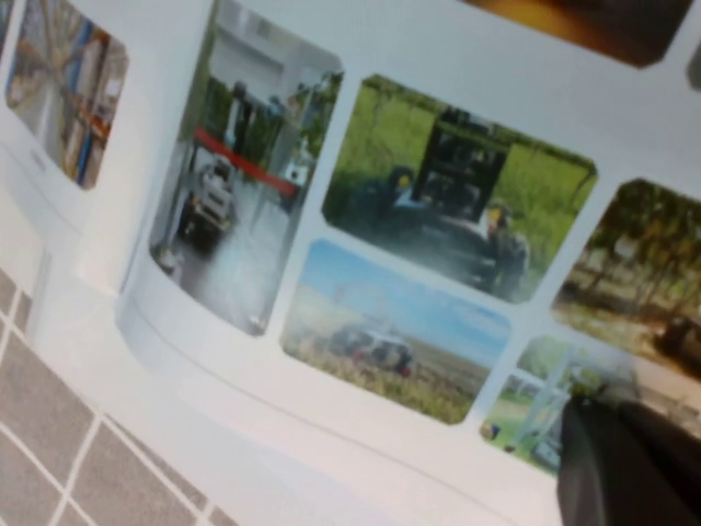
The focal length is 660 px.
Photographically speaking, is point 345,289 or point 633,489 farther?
point 345,289

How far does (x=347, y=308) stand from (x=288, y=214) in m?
0.022

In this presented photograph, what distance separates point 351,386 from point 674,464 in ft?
0.200

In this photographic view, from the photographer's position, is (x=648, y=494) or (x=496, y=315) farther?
(x=496, y=315)

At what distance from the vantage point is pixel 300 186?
0.128m

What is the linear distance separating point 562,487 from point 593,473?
2.5 centimetres

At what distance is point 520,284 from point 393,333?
26 mm

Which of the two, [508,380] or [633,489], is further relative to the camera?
[508,380]

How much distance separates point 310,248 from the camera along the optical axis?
0.130m

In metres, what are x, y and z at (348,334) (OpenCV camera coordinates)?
(0.000, 0.011, 0.132)

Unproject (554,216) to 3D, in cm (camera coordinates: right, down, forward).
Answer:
(3.4, -1.0, 10.9)

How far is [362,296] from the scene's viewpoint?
0.419ft

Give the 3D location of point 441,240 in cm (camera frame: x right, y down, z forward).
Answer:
(1.7, -0.7, 11.8)

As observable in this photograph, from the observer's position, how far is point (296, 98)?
12.5 cm

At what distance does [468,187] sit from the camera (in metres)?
0.114

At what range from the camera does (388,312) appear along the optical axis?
126mm

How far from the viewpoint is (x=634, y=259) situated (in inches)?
4.18

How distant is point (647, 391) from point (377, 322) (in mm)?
48

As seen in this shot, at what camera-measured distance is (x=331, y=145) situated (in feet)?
0.405

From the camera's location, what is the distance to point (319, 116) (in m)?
0.123

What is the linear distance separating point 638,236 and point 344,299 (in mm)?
53
